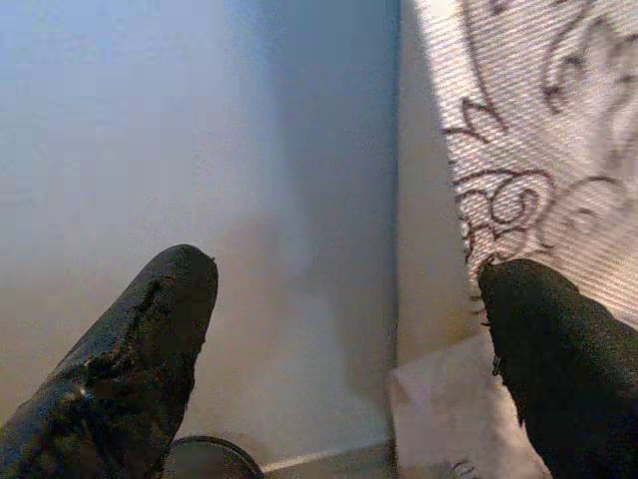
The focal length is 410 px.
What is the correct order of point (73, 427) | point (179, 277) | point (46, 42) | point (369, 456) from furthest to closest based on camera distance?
point (369, 456), point (46, 42), point (179, 277), point (73, 427)

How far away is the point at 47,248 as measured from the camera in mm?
389

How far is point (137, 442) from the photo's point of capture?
0.064 metres

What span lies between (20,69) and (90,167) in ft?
0.279

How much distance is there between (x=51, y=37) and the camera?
11.34 inches

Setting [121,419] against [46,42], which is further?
[46,42]

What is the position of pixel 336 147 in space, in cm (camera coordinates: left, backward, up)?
(-1.6, -38.2, 8.3)

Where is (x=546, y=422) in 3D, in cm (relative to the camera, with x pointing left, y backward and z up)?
(-4.2, -7.5, -3.5)

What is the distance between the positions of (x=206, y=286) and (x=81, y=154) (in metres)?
0.315

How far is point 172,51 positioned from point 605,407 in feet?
1.104

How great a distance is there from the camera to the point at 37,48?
0.290m

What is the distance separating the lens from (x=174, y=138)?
1.147 ft

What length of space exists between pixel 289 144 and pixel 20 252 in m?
0.278

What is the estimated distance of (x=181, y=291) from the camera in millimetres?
83

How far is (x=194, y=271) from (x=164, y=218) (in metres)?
0.329

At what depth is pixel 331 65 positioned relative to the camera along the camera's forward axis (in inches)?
13.21

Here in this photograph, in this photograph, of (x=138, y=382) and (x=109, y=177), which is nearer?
(x=138, y=382)

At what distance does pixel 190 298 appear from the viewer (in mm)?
85

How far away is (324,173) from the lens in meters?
0.397

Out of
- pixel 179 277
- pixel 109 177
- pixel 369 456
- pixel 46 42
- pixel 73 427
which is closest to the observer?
pixel 73 427

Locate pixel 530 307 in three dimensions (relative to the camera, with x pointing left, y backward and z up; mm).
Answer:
(-44, -84, -15)

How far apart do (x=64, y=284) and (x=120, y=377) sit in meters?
0.426

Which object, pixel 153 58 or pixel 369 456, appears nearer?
pixel 153 58
